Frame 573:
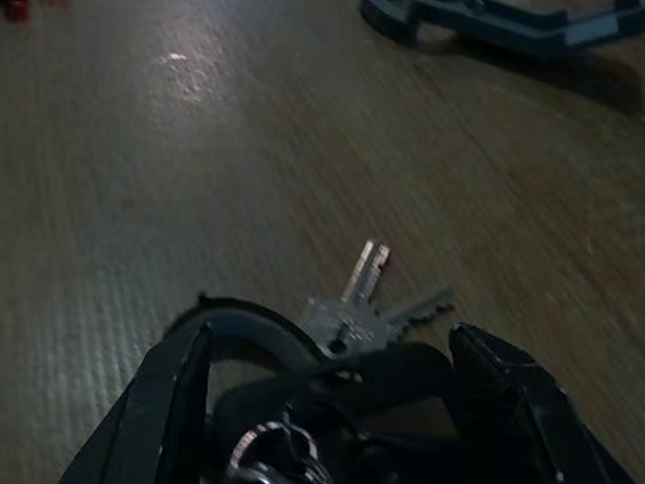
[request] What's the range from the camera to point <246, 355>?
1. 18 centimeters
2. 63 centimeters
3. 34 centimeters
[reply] 1. 18 centimeters
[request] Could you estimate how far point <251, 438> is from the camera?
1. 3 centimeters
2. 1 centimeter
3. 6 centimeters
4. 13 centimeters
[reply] 4. 13 centimeters
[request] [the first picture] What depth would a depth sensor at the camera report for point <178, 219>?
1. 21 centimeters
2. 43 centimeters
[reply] 1. 21 centimeters
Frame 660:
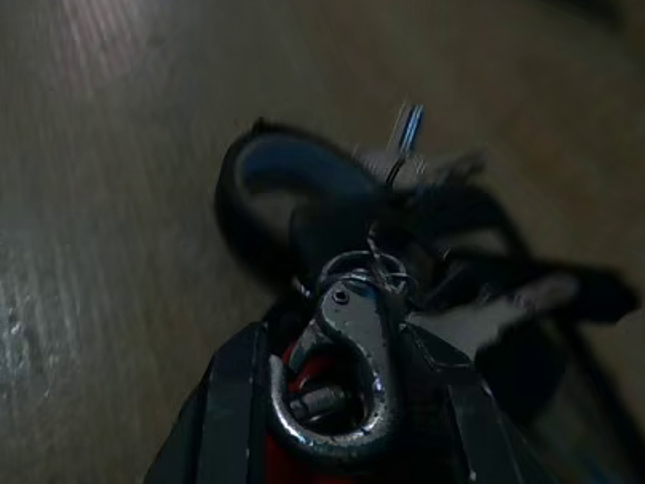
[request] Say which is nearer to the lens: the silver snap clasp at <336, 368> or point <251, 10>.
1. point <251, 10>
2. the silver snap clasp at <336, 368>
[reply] 2. the silver snap clasp at <336, 368>
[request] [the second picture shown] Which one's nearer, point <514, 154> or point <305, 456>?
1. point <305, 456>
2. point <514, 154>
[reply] 1. point <305, 456>
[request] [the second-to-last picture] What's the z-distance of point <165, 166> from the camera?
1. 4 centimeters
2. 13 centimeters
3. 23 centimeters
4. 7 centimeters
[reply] 3. 23 centimeters
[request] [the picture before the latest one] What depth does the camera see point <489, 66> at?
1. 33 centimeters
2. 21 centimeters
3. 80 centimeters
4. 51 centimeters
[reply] 1. 33 centimeters
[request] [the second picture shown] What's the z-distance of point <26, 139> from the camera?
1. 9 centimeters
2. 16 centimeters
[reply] 2. 16 centimeters
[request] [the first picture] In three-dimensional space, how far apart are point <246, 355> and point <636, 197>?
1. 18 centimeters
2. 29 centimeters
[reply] 1. 18 centimeters
